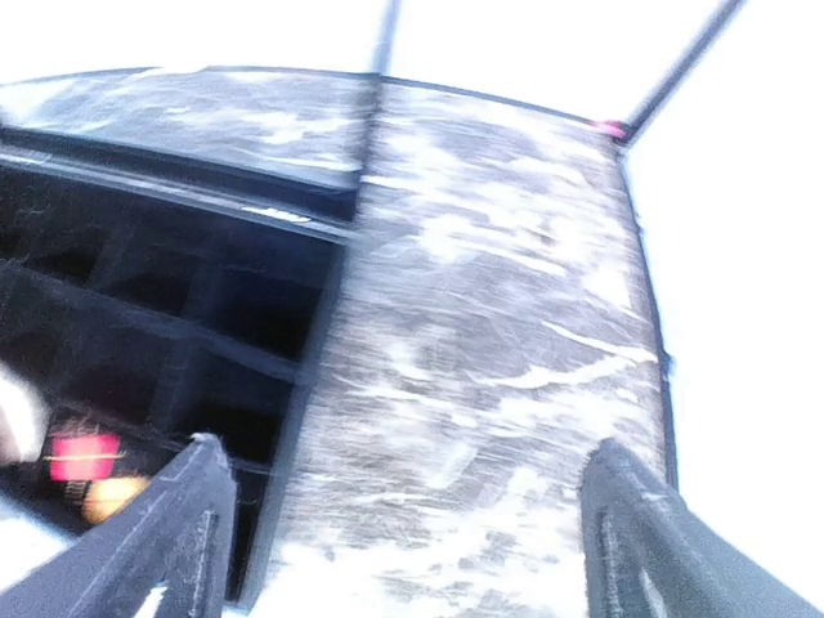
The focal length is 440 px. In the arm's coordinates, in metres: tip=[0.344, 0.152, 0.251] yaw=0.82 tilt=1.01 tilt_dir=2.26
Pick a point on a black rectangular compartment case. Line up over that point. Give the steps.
Black rectangular compartment case: at (168, 308)
Going straight down, the gripper lands at: (340, 477)
Gap right in the picture ≈ -0.131 m
Gap up in the picture ≈ 0.107 m
Picture right, in the arm's axes = (cos(yaw), sin(yaw)) = (cos(0.82), sin(0.82)) = (0.682, 0.731)
Picture up, in the arm's axes = (-sin(yaw), cos(yaw)) = (-0.731, 0.682)
Move = gap right · picture right + gap up · picture up = -0.131 · (0.682, 0.731) + 0.107 · (-0.731, 0.682) = (-0.168, -0.023) m
New position = tip + move = (0.344, 0.152) + (-0.168, -0.023) = (0.176, 0.129) m
Distance to move = √((-0.168)² + (-0.023)²) = 0.170 m
Lined up to begin with (within 0.02 m)? 0.170 ≥ 0.02, so no
